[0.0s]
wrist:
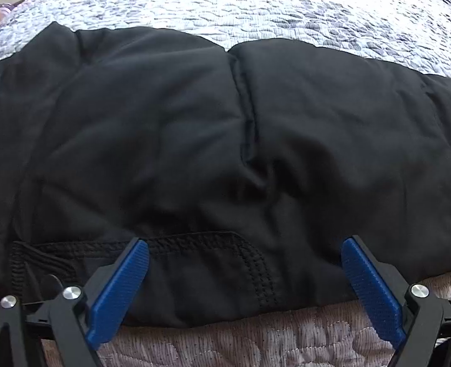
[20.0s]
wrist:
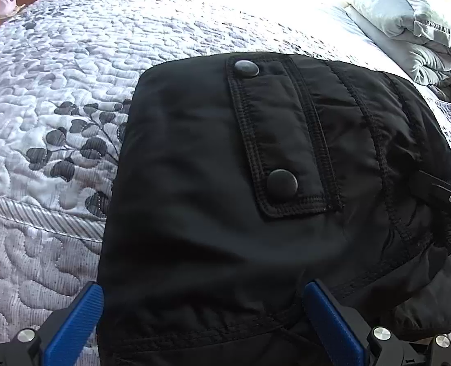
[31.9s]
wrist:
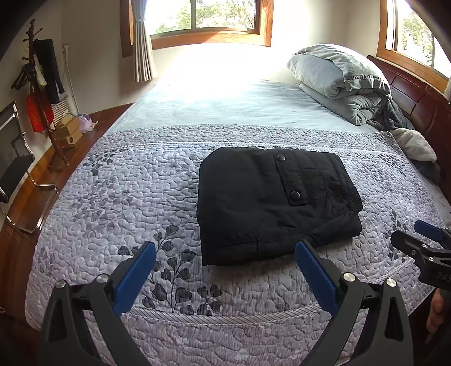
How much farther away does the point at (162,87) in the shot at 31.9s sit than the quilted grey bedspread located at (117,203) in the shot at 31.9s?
The depth gap between the quilted grey bedspread located at (117,203) in the shot at 31.9s and the farther point at (162,87) in the shot at 31.9s is 78.1 centimeters.

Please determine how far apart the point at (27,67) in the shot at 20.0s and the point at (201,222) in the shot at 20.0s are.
Measured point to point, the point at (27,67) in the shot at 20.0s and the point at (201,222) in the shot at 20.0s are 30.4 centimeters apart.

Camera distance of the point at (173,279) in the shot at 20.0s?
The z-distance from the camera to the point at (173,279) in the shot at 20.0s is 11.1 centimeters.

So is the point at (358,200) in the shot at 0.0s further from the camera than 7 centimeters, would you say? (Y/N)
Y.

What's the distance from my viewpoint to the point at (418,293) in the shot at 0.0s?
From the look of it, the point at (418,293) in the shot at 0.0s is 6.0 centimeters from the camera.

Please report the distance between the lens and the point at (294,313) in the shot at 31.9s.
The point at (294,313) in the shot at 31.9s appears at a camera distance of 20.5 centimeters.

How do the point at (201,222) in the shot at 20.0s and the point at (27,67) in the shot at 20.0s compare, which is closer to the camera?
Of the point at (201,222) in the shot at 20.0s and the point at (27,67) in the shot at 20.0s, the shallower in depth is the point at (201,222) in the shot at 20.0s.

